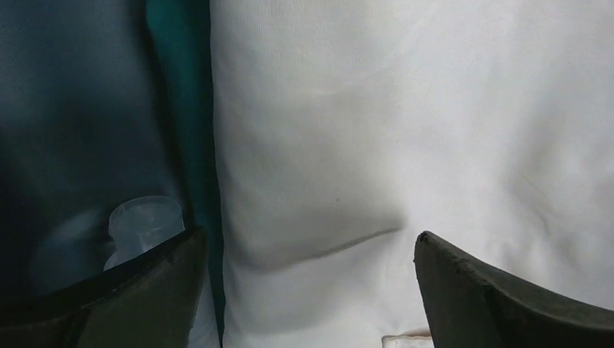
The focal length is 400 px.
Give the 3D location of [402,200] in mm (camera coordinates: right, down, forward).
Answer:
(34, 9, 137)

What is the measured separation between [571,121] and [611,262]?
7.7 centimetres

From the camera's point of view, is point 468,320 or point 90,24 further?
point 90,24

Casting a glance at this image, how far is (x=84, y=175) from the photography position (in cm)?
15.1

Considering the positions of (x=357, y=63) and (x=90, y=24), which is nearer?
(x=357, y=63)

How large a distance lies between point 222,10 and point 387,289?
123 mm

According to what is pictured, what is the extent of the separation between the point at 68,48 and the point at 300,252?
103 mm

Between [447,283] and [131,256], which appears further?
[131,256]

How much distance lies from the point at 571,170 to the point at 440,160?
0.069 meters

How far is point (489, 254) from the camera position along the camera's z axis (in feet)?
0.589

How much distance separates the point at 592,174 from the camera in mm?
164

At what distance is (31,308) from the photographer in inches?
2.98

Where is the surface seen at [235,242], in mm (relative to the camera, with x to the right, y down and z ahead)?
(-25, 24, 140)

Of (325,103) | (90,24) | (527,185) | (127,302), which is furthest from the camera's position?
(527,185)

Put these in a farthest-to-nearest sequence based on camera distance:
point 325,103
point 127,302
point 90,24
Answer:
point 90,24 > point 325,103 > point 127,302

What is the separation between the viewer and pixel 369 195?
0.425 feet

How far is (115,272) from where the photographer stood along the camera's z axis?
0.324 feet

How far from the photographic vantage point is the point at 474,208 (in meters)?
0.162

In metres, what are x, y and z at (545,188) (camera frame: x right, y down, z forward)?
(0.102, 0.006, 0.165)

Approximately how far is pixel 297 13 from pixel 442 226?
0.103 metres

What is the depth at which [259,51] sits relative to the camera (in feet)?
0.323

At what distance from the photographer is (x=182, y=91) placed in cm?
13.2

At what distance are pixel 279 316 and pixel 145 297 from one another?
0.073 metres
